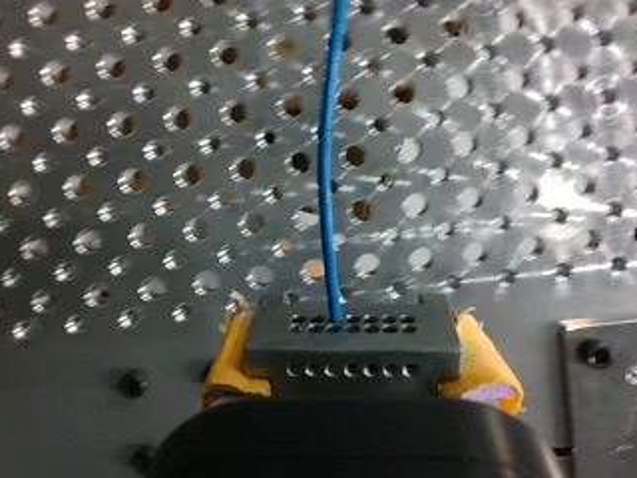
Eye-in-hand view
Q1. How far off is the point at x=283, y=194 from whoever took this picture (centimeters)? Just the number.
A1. 21.8

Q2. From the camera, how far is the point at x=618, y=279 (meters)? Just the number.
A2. 0.214

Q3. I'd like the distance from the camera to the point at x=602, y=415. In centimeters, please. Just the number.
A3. 21.5

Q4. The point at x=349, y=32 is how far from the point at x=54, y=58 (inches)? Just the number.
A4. 4.1

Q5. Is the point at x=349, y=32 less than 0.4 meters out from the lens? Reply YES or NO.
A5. YES

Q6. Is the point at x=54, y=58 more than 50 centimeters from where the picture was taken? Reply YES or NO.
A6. NO

